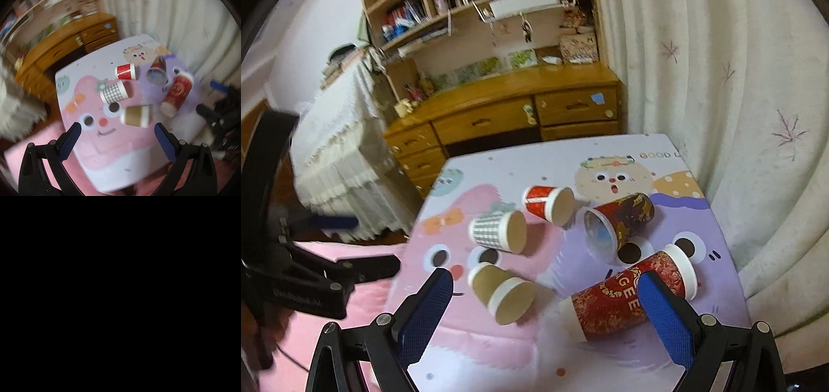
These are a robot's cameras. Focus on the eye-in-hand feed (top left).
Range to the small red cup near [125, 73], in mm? roughly 348 millimeters
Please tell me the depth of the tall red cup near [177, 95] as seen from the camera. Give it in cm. roughly 26.4 centimeters
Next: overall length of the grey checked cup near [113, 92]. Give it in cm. roughly 8.9 centimeters
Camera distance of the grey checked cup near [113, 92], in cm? roughly 30.9 centimeters
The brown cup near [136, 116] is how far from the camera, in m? roughly 0.266 meters
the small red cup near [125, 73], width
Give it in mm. roughly 81 millimeters
